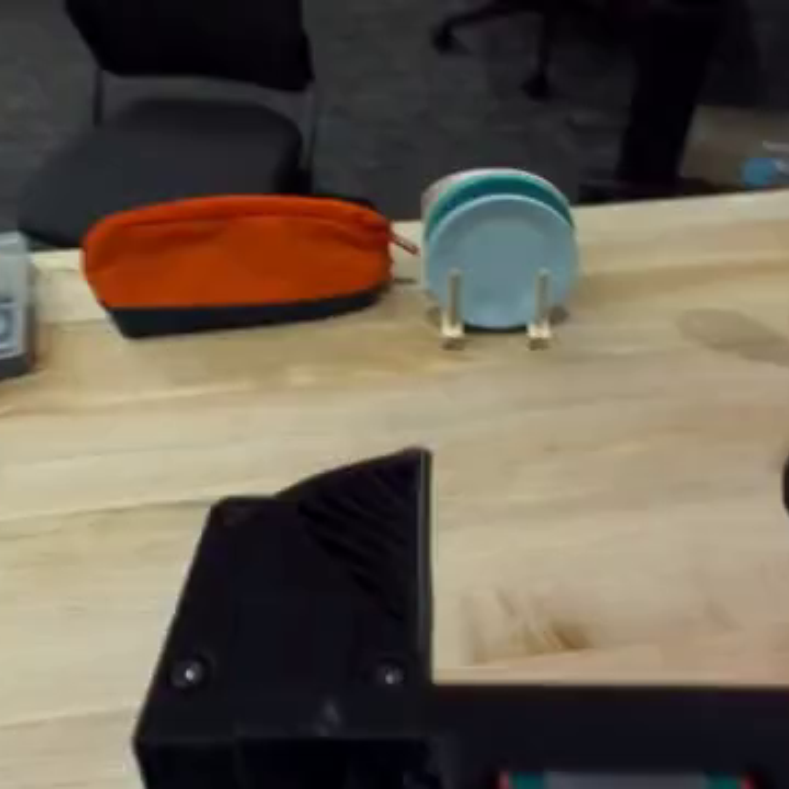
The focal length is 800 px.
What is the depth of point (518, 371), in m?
0.621
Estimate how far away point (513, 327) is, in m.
0.648
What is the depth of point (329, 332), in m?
0.648
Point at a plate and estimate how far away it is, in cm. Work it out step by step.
Pixel: (505, 237)
Opposite edges: (424, 263), (577, 263)
Apparent span = 577 − 424 = 153 px
Physical span ≈ 11.4 cm
Distance from the camera = focal length × physical span / apparent span = 800 × 11.4 / 153 = 59.6 cm
